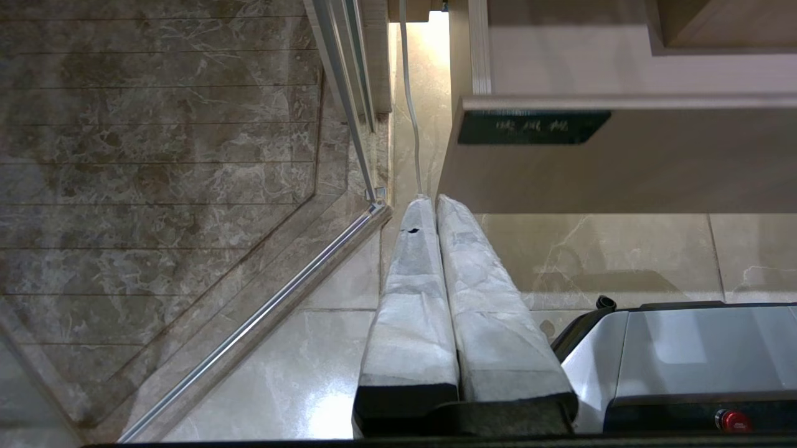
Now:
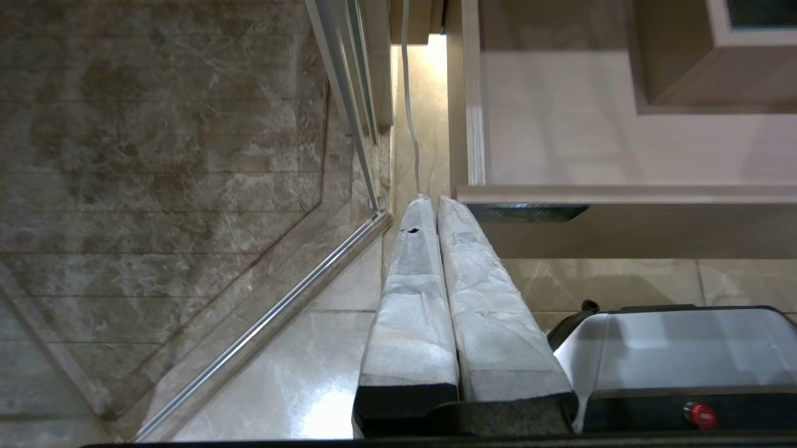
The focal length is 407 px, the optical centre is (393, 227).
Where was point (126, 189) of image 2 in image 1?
[108, 181]
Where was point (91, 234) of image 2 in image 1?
[70, 229]
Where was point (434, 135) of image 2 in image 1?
[435, 123]
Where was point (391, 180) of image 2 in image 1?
[390, 170]
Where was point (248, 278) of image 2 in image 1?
[237, 275]
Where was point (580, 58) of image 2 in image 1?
[595, 33]
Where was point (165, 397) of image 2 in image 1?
[147, 402]
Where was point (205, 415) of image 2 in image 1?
[191, 421]
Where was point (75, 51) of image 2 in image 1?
[54, 35]
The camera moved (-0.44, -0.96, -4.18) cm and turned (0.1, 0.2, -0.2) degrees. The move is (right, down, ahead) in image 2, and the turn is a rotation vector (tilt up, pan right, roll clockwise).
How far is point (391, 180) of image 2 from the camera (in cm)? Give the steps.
Match in image 1: (390, 170)
Lens distortion: small
With the camera's turn undone = (390, 170) rotated by (-0.1, -0.2, 0.2) degrees = (389, 171)
Disparity in y = 171 − 180 = -9 px, too small to triangulate
Estimated depth ≈ 68.3 cm
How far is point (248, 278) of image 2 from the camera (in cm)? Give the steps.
Match in image 1: (237, 275)
Lens distortion: small
With the camera's turn undone = (237, 275) rotated by (-0.1, -0.2, 0.2) degrees = (235, 275)
Disparity in x = 235 − 248 = -13 px
Pixels from centre = 235 − 393 = -158 px
Depth = (focal length × move right − pixels from centre × move ahead) / disparity = (407 × (-0.44) − (-158) × (-4.18)) / (-13) = (-179.08 − 660.44) / (-13) = -839.52 / (-13) = 64.6 cm
